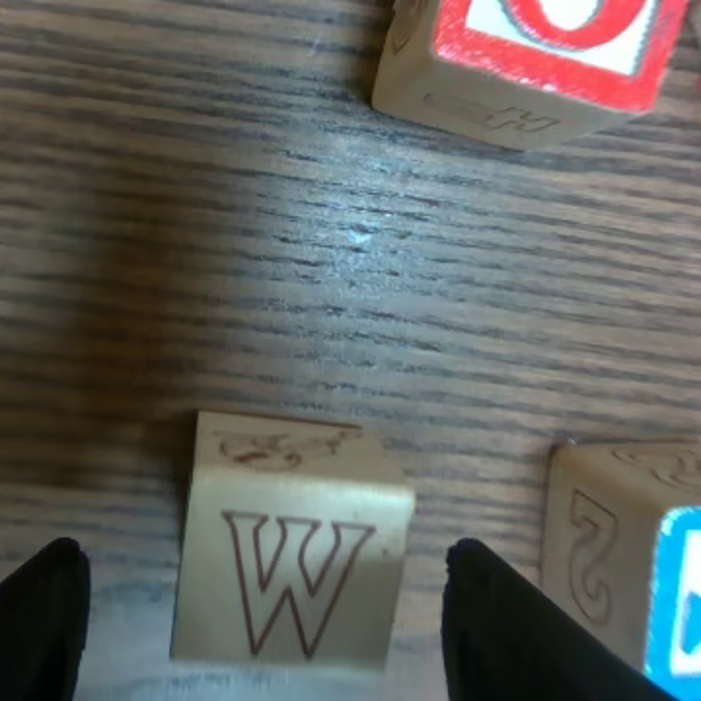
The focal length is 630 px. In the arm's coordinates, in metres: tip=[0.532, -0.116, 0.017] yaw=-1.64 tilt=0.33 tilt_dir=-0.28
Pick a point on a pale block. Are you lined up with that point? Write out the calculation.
Pale block: at (300, 509)
Spot straight below the gripper: (251, 575)
Gap right in the image ~ 0.006 m
Gap up in the image ~ 0.014 m
Image right, in the arm's axes = (cos(yaw), sin(yaw)) = (cos(-1.64), sin(-1.64)) = (-0.069, -0.998)
Image up, in the arm's axes = (-sin(yaw), cos(yaw)) = (0.998, -0.069)
Move = gap right * image right + gap up * image up = 0.006 * (-0.069, -0.998) + 0.014 * (0.998, -0.069) = (0.014, -0.007) m
Target = tip + move = (0.532, -0.116) + (0.014, -0.007) = (0.546, -0.123) m
Distance to move = sqrt(0.014**2 + (-0.007)**2) = 0.016 m
Lined up (within 0.02 m)? 0.016 < 0.02, so yes
